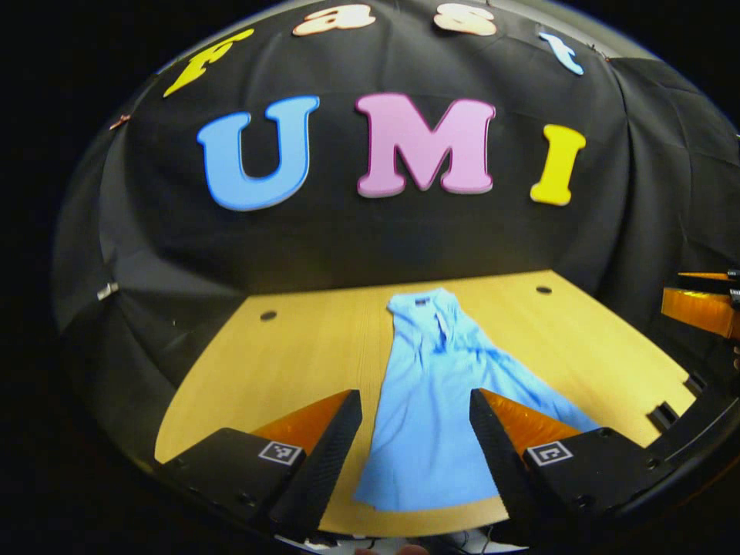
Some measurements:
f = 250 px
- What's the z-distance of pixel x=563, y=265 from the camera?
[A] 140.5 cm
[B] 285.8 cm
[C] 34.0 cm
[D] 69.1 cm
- D
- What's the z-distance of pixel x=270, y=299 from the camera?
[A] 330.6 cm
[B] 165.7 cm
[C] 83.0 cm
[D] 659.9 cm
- C
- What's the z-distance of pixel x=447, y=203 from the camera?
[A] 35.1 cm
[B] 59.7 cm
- B
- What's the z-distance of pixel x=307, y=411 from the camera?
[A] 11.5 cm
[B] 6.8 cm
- A
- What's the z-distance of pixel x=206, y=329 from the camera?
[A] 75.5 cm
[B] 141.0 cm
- A
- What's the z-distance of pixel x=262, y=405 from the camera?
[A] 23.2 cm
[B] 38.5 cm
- B
